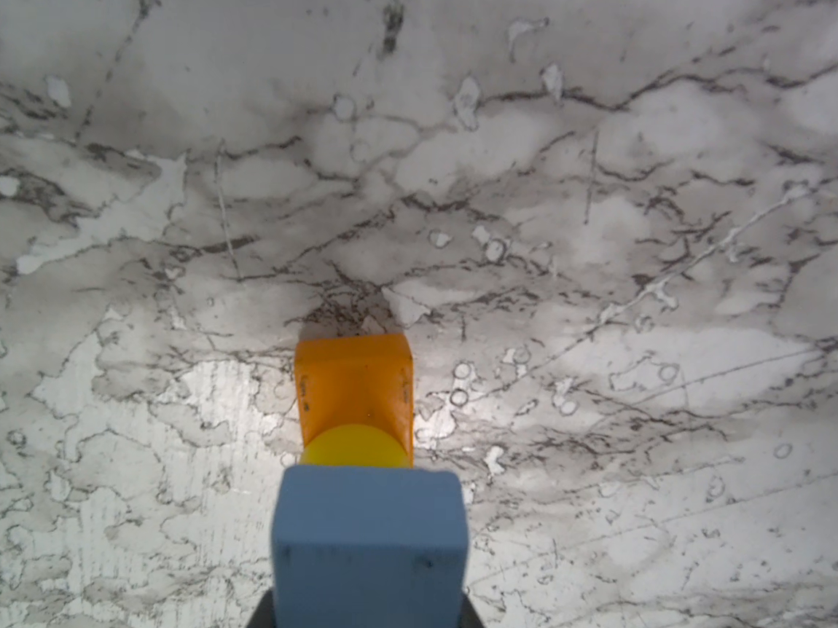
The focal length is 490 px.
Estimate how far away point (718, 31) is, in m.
0.104
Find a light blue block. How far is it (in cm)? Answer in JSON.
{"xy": [366, 526], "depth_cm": 7.1}
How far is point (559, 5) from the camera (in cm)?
10.1
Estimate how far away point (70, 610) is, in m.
0.167
